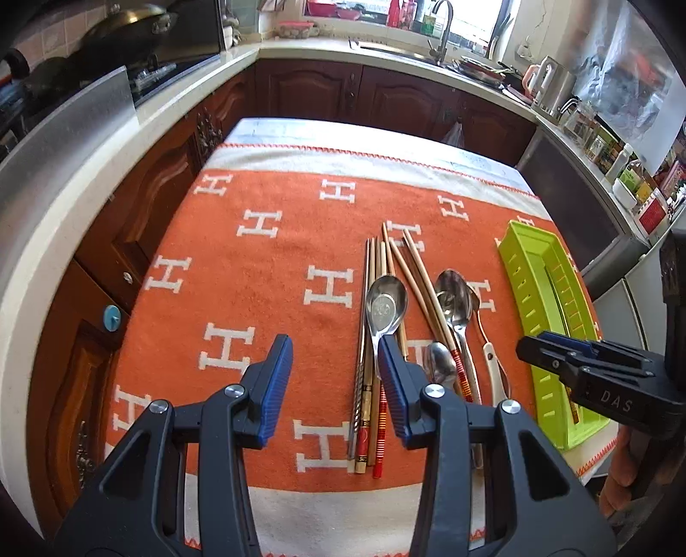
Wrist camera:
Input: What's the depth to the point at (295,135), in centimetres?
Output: approximately 43.8cm
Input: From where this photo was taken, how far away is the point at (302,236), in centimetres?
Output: approximately 29.5cm
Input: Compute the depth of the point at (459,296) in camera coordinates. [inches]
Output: approximately 10.1in
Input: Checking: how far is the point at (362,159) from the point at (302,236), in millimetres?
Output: approximately 199mm
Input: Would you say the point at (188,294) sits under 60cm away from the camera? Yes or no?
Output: yes
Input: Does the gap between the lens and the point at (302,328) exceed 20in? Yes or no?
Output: no
